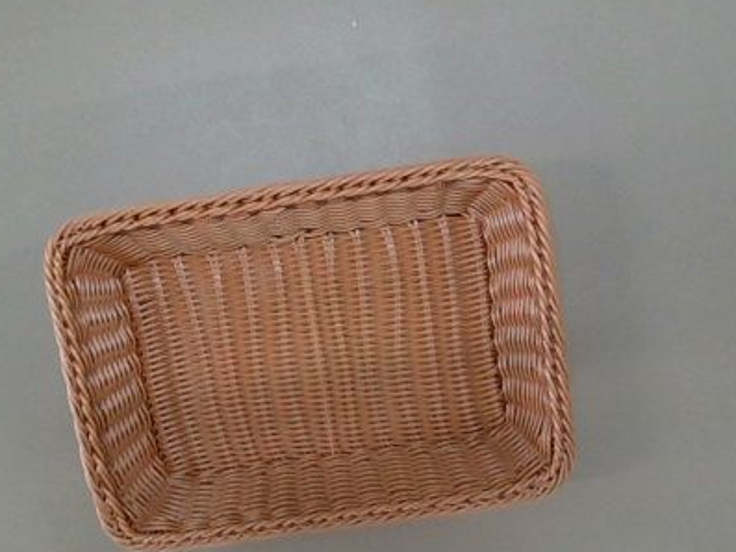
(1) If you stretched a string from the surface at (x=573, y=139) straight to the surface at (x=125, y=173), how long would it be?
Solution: 13.4 inches
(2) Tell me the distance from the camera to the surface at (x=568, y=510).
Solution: 22.5 inches
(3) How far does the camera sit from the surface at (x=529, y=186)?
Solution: 19.4 inches
